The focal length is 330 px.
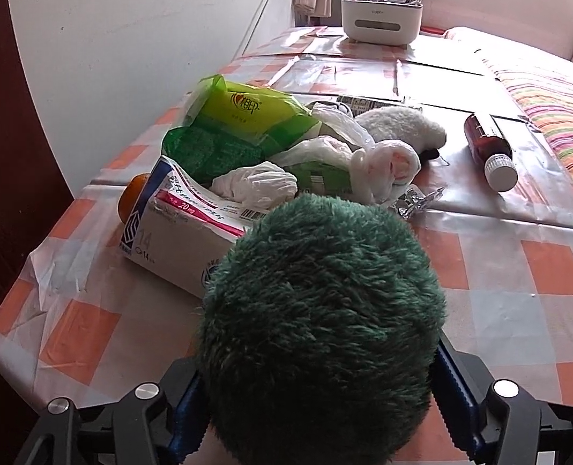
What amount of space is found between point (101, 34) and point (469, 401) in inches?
27.81

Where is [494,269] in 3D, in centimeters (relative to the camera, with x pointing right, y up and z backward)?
(14.8, -2.6, -20.1)

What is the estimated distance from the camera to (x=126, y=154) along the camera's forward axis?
366mm

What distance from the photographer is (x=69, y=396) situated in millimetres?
154

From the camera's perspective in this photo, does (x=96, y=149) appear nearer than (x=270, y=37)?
Yes

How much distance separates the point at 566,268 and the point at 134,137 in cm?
75.9

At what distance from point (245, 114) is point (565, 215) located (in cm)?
32.0

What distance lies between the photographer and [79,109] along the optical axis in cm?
48.2

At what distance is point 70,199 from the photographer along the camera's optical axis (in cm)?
35.5

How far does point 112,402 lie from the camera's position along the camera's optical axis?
6.06 inches

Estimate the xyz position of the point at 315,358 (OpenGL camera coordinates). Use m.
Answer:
(0.007, -0.031, -0.076)

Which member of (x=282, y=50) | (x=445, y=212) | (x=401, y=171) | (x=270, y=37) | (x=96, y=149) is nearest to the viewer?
(x=401, y=171)

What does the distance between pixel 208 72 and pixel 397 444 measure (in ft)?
3.23

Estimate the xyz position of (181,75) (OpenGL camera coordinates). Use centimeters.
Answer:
(-28.1, 40.3, -75.4)

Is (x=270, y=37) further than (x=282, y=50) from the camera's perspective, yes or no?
Yes

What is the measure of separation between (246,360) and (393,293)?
4.3 cm

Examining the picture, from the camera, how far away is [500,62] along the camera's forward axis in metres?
0.70

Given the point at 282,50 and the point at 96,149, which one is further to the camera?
the point at 282,50

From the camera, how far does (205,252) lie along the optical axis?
180 mm

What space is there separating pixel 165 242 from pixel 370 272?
15.0cm

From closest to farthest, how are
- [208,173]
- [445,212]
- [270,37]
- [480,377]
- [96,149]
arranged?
1. [480,377]
2. [445,212]
3. [208,173]
4. [96,149]
5. [270,37]

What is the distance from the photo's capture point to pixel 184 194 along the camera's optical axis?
8.26 inches

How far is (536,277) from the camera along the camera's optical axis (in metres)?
0.19
